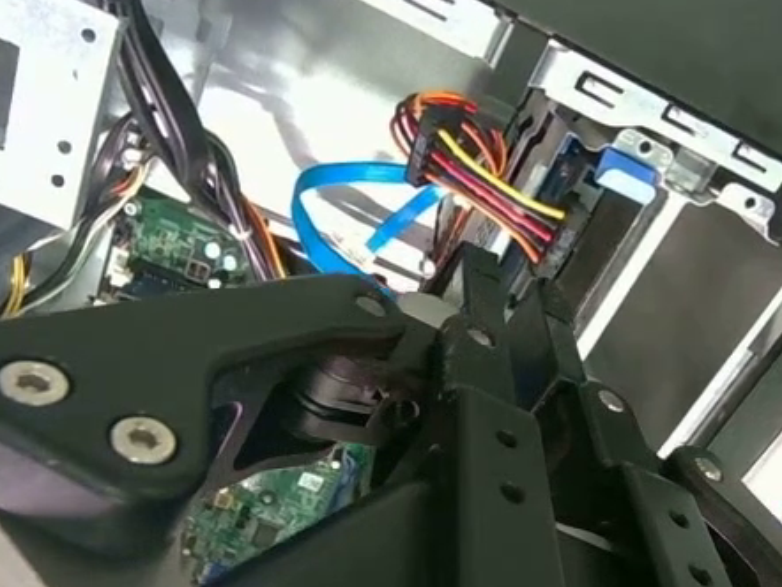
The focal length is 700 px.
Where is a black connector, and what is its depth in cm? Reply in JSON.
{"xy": [437, 119], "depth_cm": 20.2}
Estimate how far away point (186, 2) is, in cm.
26.4
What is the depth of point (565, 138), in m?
0.205
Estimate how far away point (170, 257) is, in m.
0.357
